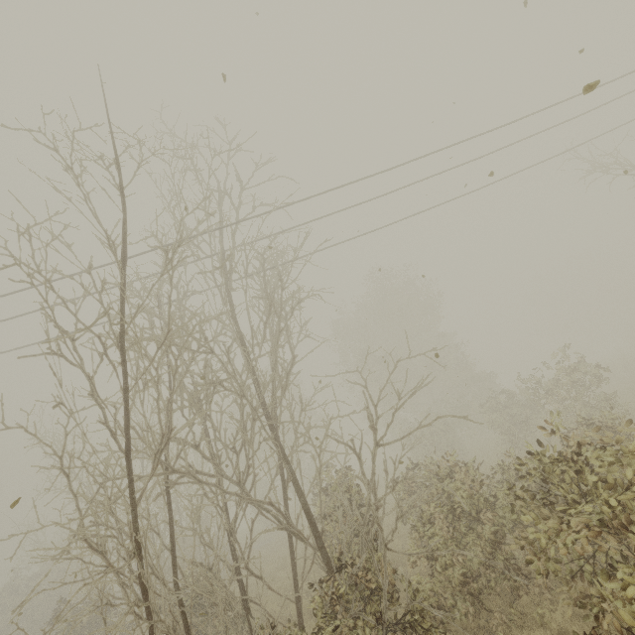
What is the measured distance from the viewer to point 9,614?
2050 centimetres

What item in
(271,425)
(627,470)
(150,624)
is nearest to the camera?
(150,624)

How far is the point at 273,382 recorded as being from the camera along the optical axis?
7613 millimetres

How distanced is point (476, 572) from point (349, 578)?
3003mm

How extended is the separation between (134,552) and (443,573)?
6502mm

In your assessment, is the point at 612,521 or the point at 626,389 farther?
the point at 626,389

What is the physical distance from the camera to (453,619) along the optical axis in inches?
257

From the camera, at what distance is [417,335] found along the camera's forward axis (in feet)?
101

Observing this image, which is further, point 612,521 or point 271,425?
point 271,425

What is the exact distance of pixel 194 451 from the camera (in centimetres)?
2323

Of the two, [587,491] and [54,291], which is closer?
[54,291]

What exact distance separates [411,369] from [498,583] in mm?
25312

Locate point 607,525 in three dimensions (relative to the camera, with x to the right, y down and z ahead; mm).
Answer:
(3763, 2695, 4117)

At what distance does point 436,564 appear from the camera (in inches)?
273

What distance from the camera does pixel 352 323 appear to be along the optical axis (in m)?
33.3

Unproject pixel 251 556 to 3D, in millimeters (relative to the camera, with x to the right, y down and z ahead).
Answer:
(-4679, 16922, 22516)

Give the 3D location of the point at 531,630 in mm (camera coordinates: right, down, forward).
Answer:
(3764, 5511, 5590)

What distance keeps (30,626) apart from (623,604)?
31870 millimetres

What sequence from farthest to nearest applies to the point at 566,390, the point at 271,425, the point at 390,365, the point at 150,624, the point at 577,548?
the point at 390,365
the point at 566,390
the point at 271,425
the point at 577,548
the point at 150,624
